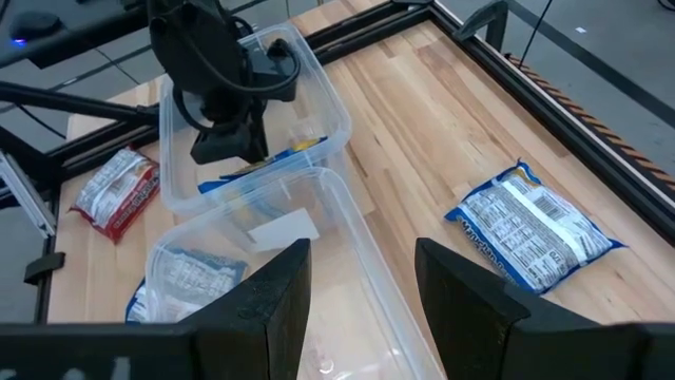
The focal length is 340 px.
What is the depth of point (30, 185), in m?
0.535
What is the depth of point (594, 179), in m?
0.405
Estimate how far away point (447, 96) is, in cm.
51.9
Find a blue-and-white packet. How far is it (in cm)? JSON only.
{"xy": [537, 238], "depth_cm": 34.8}
